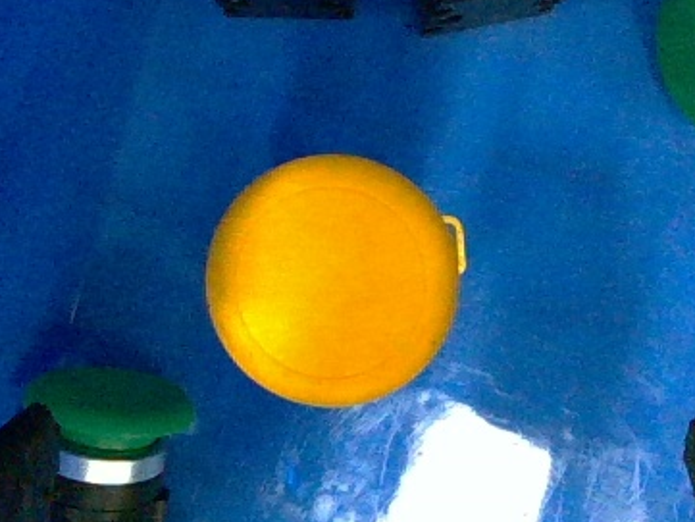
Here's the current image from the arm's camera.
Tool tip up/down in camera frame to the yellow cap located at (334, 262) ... up
